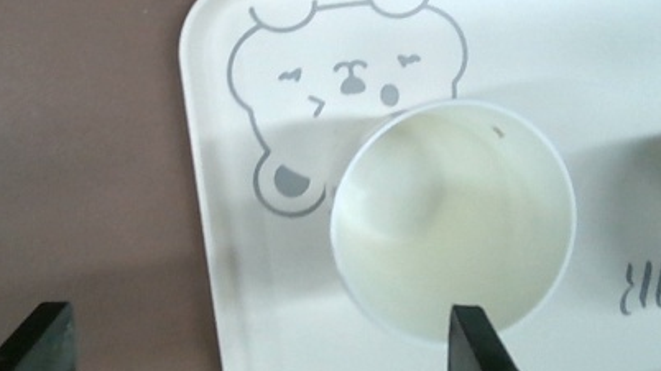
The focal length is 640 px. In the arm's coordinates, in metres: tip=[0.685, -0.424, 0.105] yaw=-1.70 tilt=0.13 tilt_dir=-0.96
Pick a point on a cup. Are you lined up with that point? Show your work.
Cup: pixel (454, 214)
Where the gripper would land: (252, 247)
Gap right in the picture ≈ 0.088 m
Gap up in the picture ≈ 0.010 m
Picture right, in the arm's axes = (cos(yaw), sin(yaw)) = (cos(-1.70), sin(-1.70)) = (-0.129, -0.992)
Picture up, in the arm's axes = (-sin(yaw), cos(yaw)) = (0.992, -0.129)
Move = gap right × picture right + gap up × picture up = 0.088 × (-0.129, -0.992) + 0.010 × (0.992, -0.129) = (-0.001, -0.089) m
New position = tip + move = (0.685, -0.424) + (-0.001, -0.089) = (0.684, -0.513) m
Distance to move = √((-0.001)² + (-0.089)²) = 0.089 m
Lined up (within 0.02 m)? 0.089 ≥ 0.02, so no
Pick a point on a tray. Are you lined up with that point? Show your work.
Tray: pixel (642, 41)
Where the gripper would land: (252, 247)
Gap right in the picture ≈ 0.176 m
Gap up in the picture ≈ 0.084 m
Picture right, in the arm's axes = (cos(yaw), sin(yaw)) = (cos(-1.70), sin(-1.70)) = (-0.129, -0.992)
Picture up, in the arm's axes = (-sin(yaw), cos(yaw)) = (0.992, -0.129)
Move = gap right × picture right + gap up × picture up = 0.176 × (-0.129, -0.992) + 0.084 × (0.992, -0.129) = (0.061, -0.185) m
New position = tip + move = (0.685, -0.424) + (0.061, -0.185) = (0.746, -0.609) m
Distance to move = √(0.061² + (-0.185)²) = 0.195 m
Lined up (within 0.02 m)? 0.195 ≥ 0.02, so no
